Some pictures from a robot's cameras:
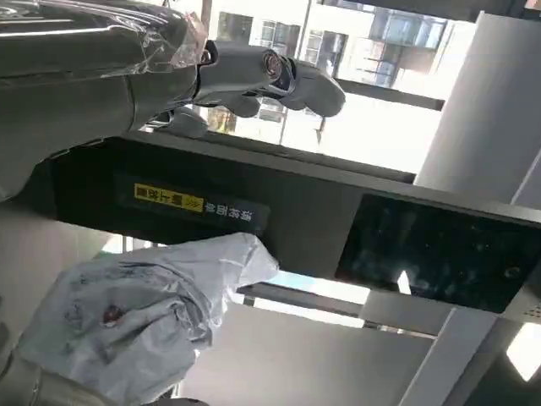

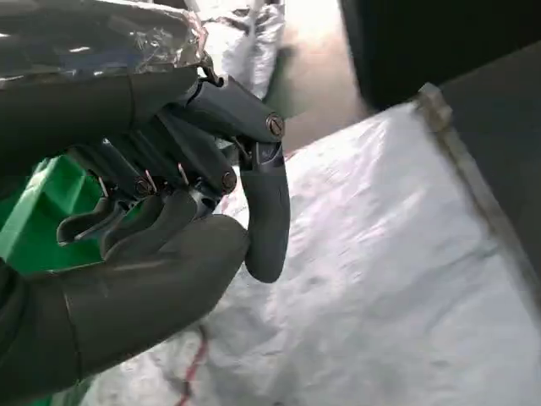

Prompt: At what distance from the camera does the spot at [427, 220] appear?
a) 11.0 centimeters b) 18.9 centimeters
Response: b)

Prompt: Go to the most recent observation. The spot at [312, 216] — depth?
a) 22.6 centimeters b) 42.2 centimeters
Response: a)

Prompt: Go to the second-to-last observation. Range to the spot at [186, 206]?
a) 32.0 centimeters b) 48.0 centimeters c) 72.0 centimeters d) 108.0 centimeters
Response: b)

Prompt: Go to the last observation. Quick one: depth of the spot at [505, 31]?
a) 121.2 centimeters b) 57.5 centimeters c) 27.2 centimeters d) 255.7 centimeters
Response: c)

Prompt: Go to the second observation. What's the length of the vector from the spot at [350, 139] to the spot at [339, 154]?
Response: 1.6 centimeters.

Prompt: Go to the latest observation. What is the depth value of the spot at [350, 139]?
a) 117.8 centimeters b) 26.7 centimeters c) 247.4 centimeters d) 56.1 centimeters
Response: b)

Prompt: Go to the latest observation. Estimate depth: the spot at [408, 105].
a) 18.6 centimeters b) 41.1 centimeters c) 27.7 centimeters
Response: c)

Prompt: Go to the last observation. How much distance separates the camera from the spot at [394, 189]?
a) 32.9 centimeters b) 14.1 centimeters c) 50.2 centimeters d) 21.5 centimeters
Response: d)

